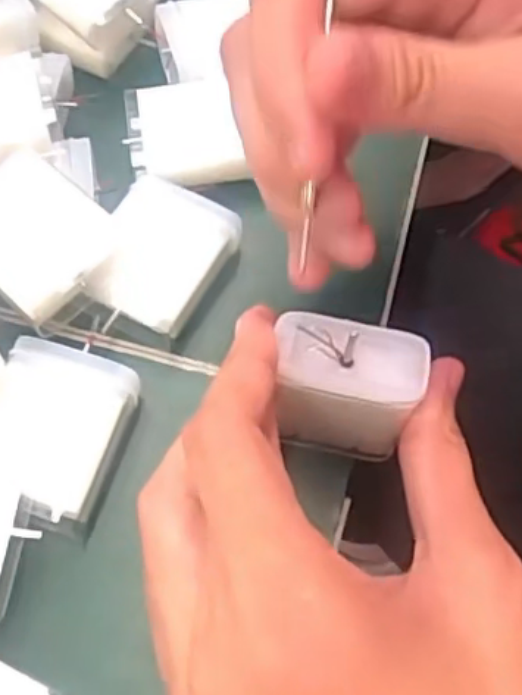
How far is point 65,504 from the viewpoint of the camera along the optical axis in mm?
232

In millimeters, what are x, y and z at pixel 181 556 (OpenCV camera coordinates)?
(-20, 51, 203)

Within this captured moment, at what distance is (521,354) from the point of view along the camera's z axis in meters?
0.47

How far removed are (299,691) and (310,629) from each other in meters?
0.01

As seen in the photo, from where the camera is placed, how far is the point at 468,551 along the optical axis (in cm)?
20.5

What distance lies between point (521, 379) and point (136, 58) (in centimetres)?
26.9

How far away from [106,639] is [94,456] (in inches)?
2.02

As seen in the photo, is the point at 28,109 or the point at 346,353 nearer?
the point at 346,353

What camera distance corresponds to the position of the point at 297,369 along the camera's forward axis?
8.53 inches

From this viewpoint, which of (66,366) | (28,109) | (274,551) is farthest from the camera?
(28,109)

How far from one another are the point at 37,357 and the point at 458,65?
145 mm

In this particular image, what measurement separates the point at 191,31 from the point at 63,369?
15.0 centimetres

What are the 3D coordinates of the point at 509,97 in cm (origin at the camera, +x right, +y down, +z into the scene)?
(5.5, -5.6, 18.4)

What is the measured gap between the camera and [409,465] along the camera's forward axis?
223 mm

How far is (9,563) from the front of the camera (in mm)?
211

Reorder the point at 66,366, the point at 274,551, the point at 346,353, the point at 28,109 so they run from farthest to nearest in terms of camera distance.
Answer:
the point at 28,109 > the point at 66,366 > the point at 346,353 > the point at 274,551

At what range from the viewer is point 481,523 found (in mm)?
212

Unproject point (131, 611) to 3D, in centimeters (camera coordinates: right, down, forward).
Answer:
(-3.8, 7.6, 23.8)

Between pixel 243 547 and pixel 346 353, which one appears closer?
pixel 243 547

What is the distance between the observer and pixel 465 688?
7.08 inches

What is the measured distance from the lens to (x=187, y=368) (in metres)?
0.27
